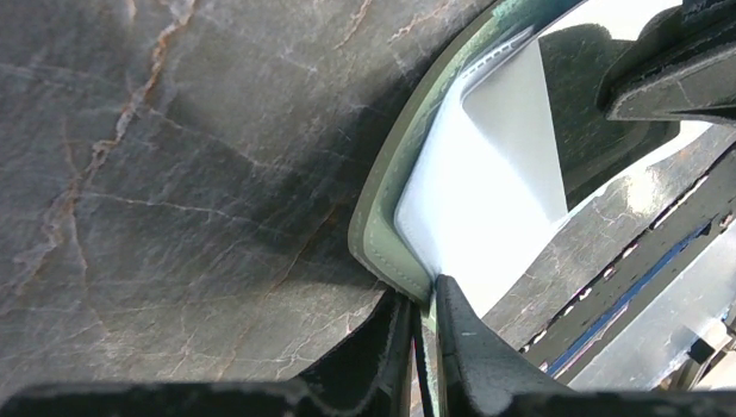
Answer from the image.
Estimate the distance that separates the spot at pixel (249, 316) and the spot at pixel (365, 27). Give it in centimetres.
~7.1 cm
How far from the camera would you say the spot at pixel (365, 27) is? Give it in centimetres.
~9.4 cm
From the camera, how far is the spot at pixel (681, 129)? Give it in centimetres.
~18.6 cm
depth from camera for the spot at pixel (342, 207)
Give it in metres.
~0.119 m
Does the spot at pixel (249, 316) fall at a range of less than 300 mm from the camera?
yes
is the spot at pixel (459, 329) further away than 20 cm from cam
no
